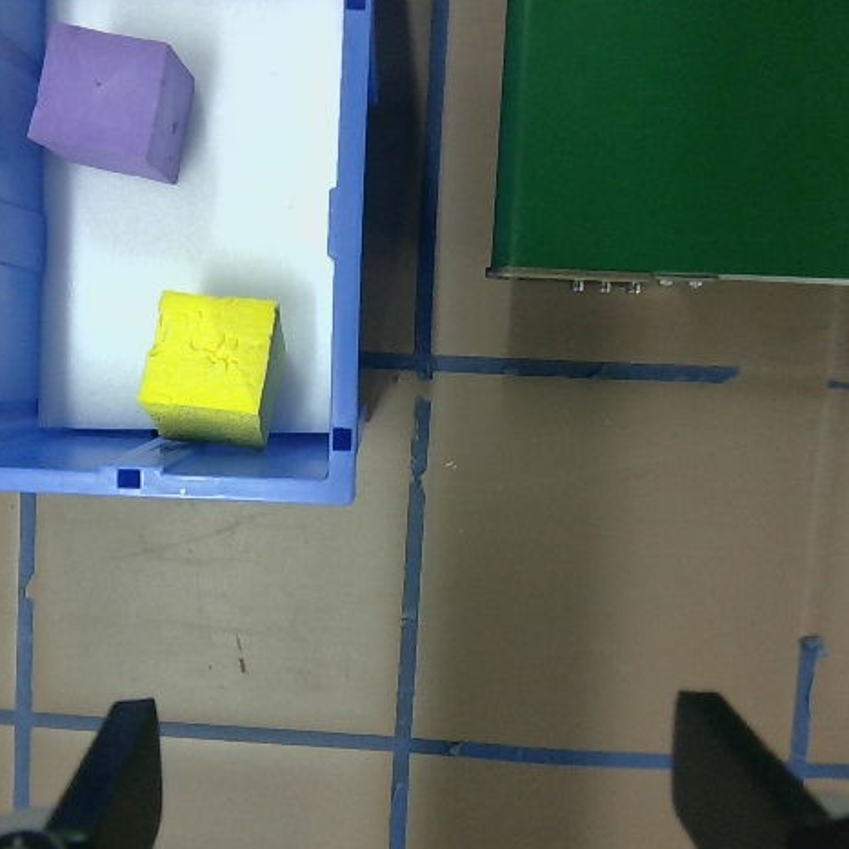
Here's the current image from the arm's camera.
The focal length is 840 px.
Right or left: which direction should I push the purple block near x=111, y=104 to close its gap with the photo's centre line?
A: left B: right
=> B
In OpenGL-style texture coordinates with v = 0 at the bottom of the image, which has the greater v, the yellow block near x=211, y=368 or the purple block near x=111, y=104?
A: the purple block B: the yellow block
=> A
